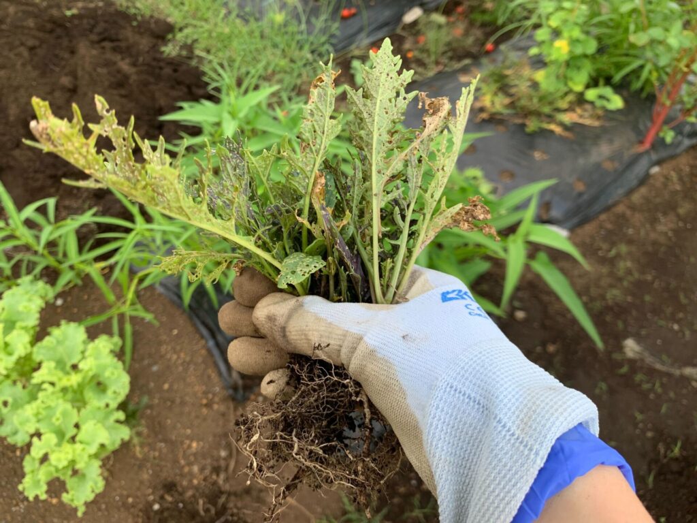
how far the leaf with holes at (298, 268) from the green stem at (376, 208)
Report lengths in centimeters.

approximately 6.4 centimeters

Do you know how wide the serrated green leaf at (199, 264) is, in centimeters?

approximately 1.8 centimeters

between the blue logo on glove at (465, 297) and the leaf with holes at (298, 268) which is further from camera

the blue logo on glove

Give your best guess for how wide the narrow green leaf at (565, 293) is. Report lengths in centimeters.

approximately 1.6 centimeters

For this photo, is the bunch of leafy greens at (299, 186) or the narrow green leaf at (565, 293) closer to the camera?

the bunch of leafy greens

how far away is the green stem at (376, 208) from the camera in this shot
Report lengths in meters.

approximately 0.376 meters

